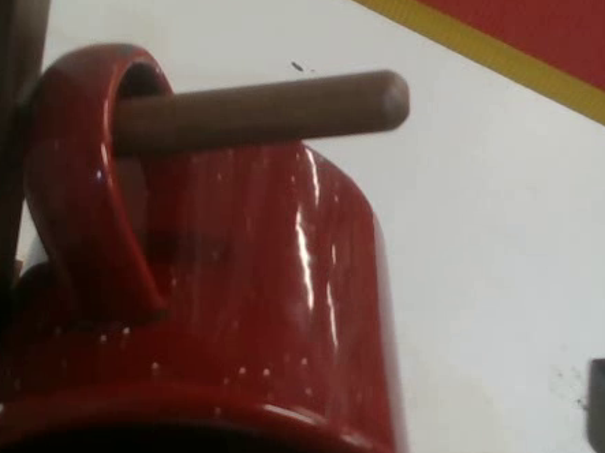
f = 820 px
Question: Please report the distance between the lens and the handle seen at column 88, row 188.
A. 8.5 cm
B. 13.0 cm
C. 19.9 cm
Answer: B.

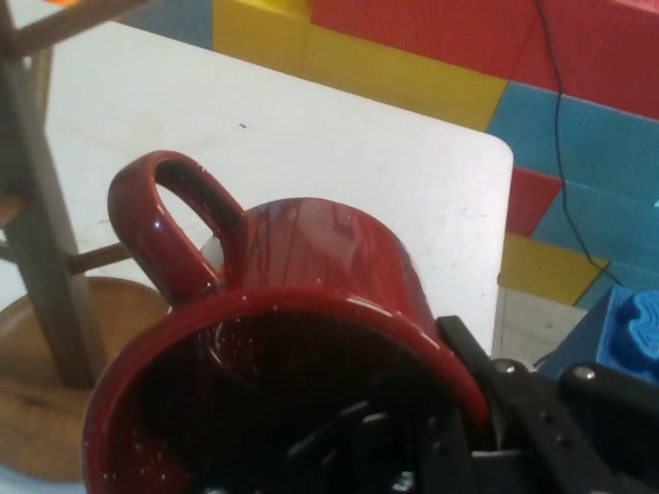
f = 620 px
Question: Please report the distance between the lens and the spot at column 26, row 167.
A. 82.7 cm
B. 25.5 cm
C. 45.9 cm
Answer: B.

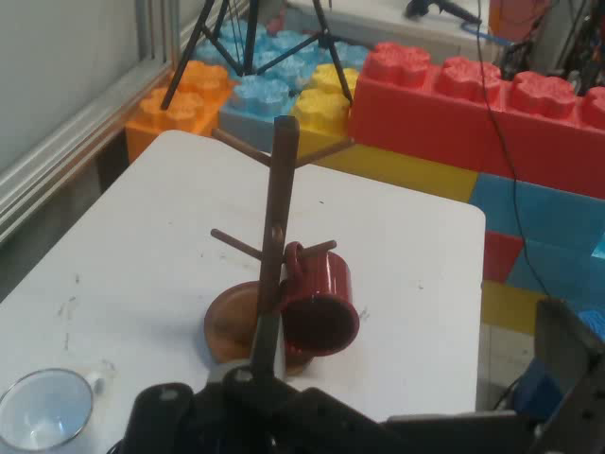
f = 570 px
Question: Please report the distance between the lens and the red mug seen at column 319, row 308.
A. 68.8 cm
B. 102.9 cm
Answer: A.

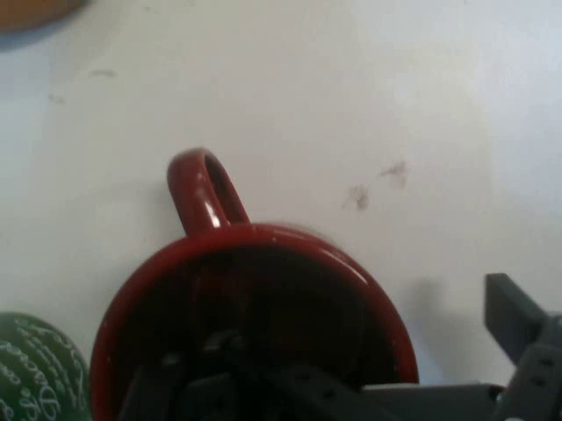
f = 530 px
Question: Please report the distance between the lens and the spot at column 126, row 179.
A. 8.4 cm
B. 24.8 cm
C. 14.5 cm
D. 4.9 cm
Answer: B.

